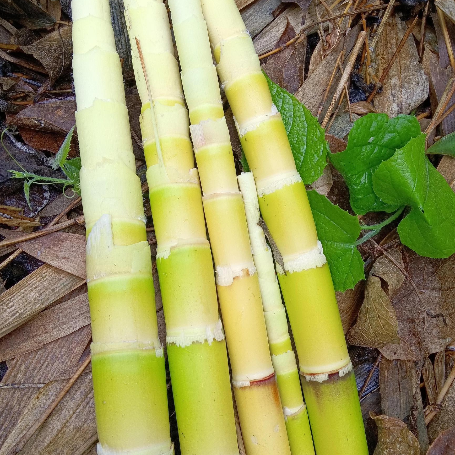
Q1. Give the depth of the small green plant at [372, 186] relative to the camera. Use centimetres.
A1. The estimated depth of the small green plant at [372, 186] from the camera is 21.9 cm.

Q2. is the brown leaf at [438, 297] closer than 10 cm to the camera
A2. Nope

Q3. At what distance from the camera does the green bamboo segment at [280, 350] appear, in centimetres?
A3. From the lens, the green bamboo segment at [280, 350] is about 20.8 cm away.

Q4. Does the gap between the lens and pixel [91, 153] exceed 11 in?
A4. Nope

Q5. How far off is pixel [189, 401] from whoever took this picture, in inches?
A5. In camera coordinates, pixel [189, 401] has a depth of 7.3 in.

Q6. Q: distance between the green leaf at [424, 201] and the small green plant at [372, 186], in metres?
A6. The direct distance between the green leaf at [424, 201] and the small green plant at [372, 186] works out to 0.022 m.

